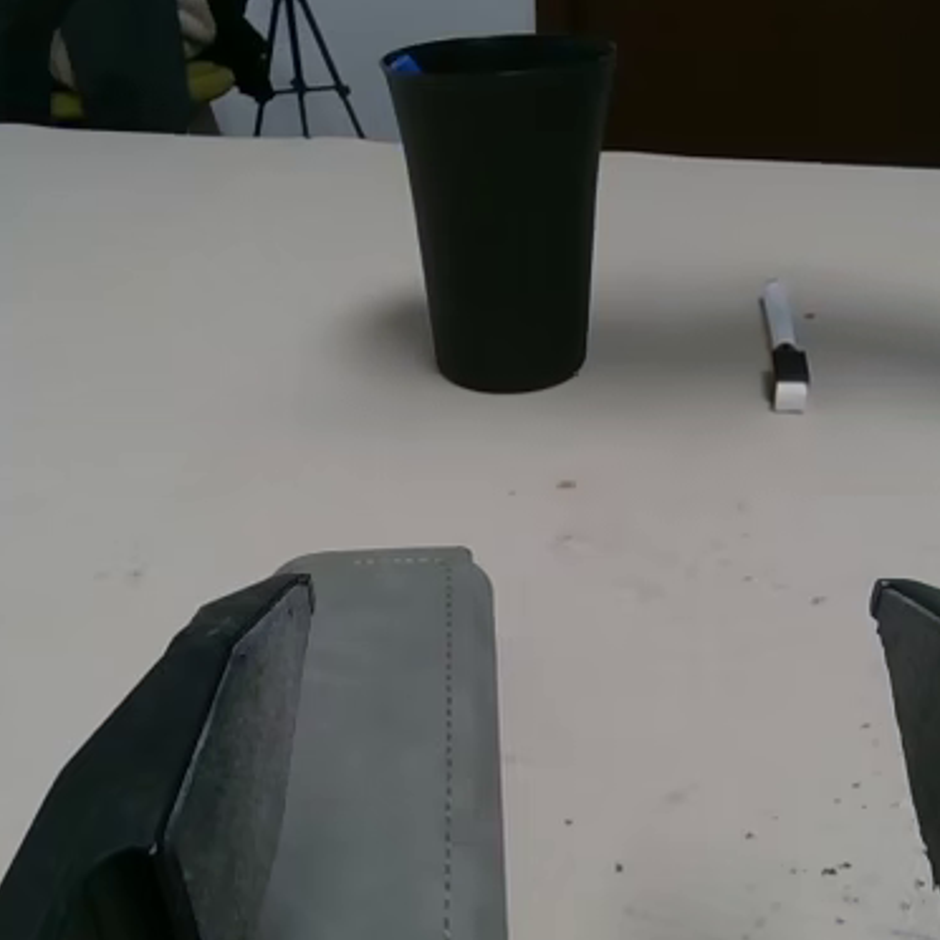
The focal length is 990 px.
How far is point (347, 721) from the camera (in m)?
0.199
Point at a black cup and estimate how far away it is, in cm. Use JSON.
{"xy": [501, 114], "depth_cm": 31.1}
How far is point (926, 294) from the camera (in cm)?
43.4
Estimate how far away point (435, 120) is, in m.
0.317
